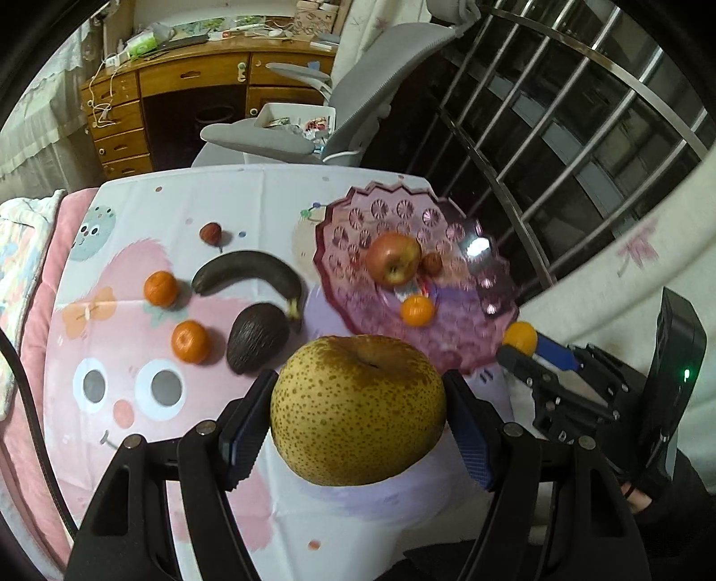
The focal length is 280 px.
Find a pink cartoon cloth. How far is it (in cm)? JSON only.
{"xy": [134, 402], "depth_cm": 21.6}
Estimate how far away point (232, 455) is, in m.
0.067
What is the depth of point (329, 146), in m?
0.538
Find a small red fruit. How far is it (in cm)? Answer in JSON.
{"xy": [210, 233], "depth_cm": 30.4}
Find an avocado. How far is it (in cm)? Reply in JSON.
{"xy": [257, 338], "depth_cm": 24.5}
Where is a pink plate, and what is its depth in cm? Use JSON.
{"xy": [452, 210], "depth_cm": 38.4}
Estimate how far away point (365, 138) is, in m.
0.617
